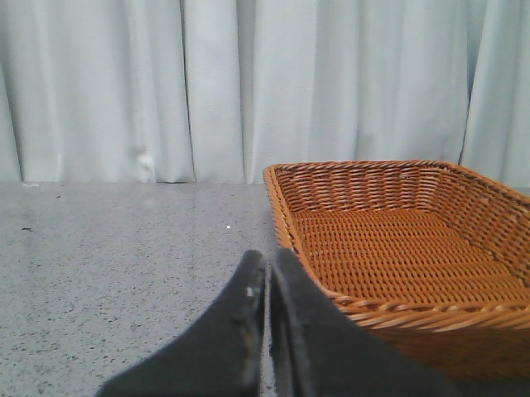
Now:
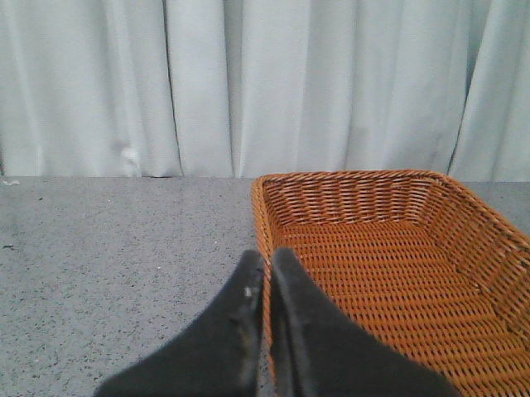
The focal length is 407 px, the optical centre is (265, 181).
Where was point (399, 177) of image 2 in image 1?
[408, 166]
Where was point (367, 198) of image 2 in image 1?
[377, 187]
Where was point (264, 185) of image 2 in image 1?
[276, 172]
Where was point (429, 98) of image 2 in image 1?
[433, 101]
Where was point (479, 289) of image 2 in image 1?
[493, 256]
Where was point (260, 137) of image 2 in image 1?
[271, 142]
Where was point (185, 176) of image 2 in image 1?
[197, 181]
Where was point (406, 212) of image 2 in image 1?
[416, 201]
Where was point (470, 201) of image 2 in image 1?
[479, 179]
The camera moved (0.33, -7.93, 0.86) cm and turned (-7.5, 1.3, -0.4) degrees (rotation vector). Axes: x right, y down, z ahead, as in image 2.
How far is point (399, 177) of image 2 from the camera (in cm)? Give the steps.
Match in image 1: (408, 166)
Lens distortion: small
Without the rotation = (408, 166) rotated by (7.5, -1.3, 0.4) degrees = (400, 113)
Disparity in y = 113 - 177 = -64 px
Pixels from centre = 113 - 181 = -68 px
Depth = (focal length * move down - pixels from centre * move ahead) / disparity = (407 * (-7.93) - (-68) * 0.86) / (-64) = (-3227.51 - (-58.48)) / (-64) = -3169.03 / (-64) = 49.5 cm
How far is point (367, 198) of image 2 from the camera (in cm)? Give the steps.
Match in image 1: (377, 187)
Lens distortion: small
Without the rotation = (377, 187) rotated by (7.5, -1.3, 0.4) degrees = (368, 134)
Disparity in y = 134 - 198 = -64 px
Pixels from centre = 134 - 181 = -47 px
Depth = (focal length * move down - pixels from centre * move ahead) / disparity = (407 * (-7.93) - (-47) * 0.86) / (-64) = (-3227.51 - (-40.42)) / (-64) = -3187.09 / (-64) = 49.8 cm
